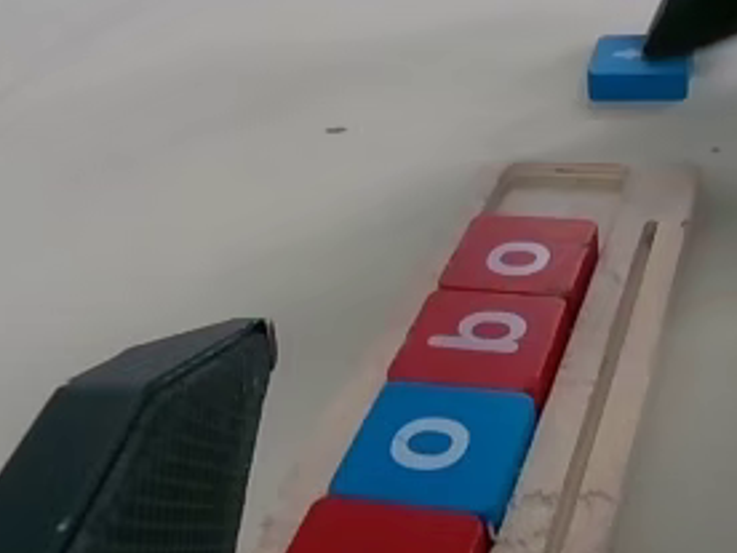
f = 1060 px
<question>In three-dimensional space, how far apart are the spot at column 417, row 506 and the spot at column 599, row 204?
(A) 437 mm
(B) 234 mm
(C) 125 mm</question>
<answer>C</answer>
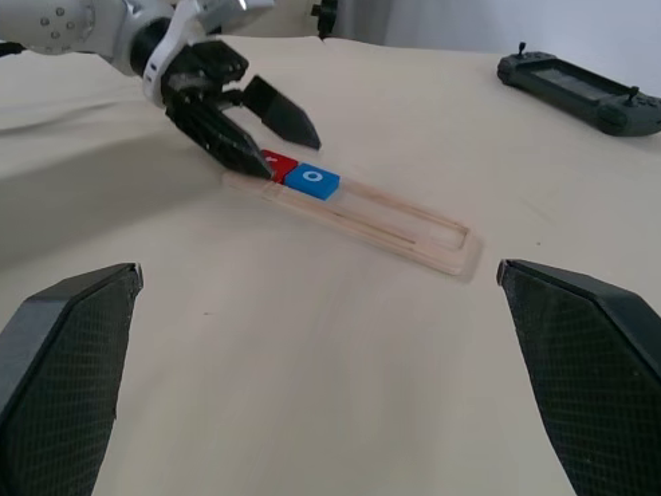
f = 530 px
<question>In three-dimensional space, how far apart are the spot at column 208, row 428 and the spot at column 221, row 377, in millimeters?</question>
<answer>28 mm</answer>
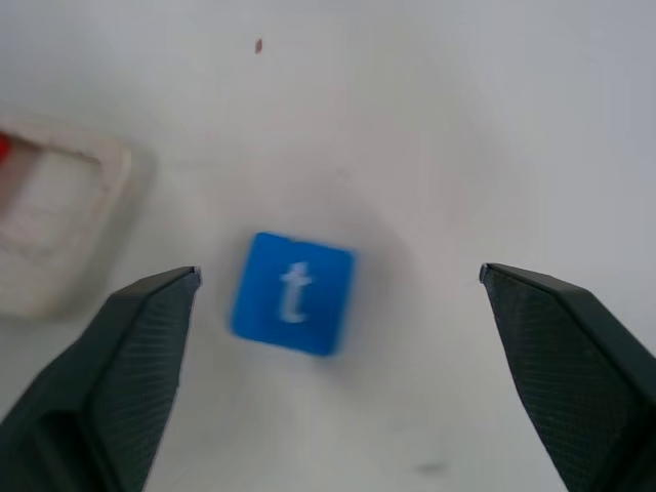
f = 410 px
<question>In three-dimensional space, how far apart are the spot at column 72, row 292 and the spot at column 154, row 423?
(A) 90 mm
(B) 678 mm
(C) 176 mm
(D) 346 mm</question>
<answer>A</answer>
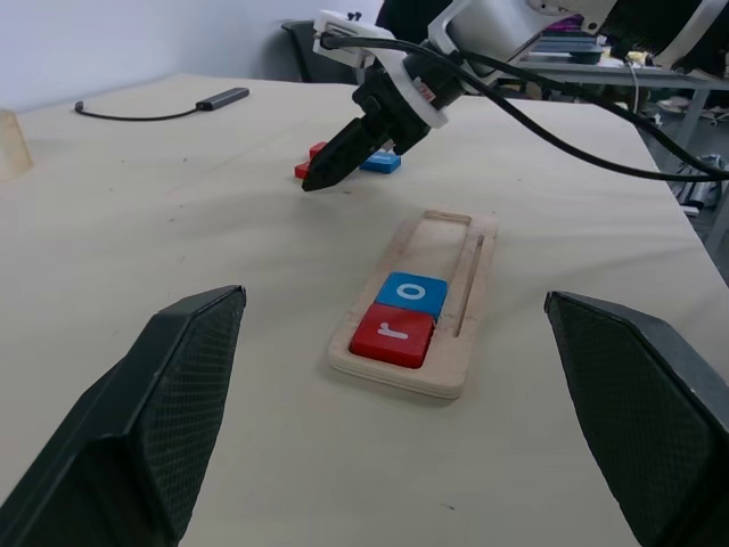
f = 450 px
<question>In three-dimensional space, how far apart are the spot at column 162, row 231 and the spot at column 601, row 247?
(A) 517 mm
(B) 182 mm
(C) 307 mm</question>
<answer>C</answer>
